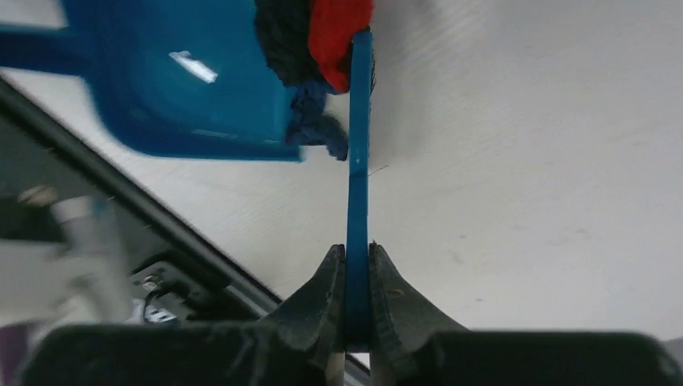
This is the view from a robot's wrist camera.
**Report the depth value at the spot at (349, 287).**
0.106 m

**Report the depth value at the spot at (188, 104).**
0.251 m

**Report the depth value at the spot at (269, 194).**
0.300 m

